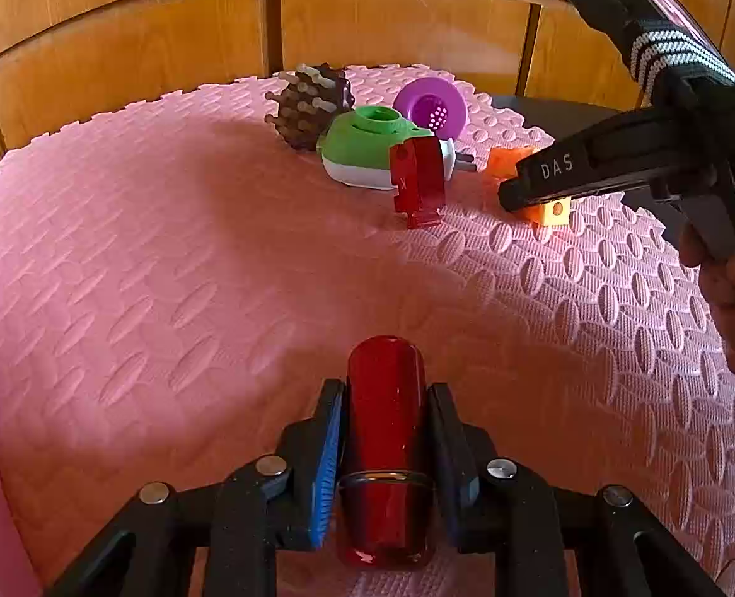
What's the camera depth reading for the dark red cylinder located at (386, 418), in inches? A rough figure will do. Just the number. -> 4
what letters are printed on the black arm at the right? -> DAS
For the point at (110, 53) and the pink foam mat located at (166, 260), whose distance to the camera is larger? -> point at (110, 53)
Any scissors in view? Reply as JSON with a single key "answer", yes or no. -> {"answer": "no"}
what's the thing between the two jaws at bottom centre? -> a shiny dark red cylinder
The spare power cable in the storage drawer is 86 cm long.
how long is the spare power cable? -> The spare power cable is 86 cm long.
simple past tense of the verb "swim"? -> swam
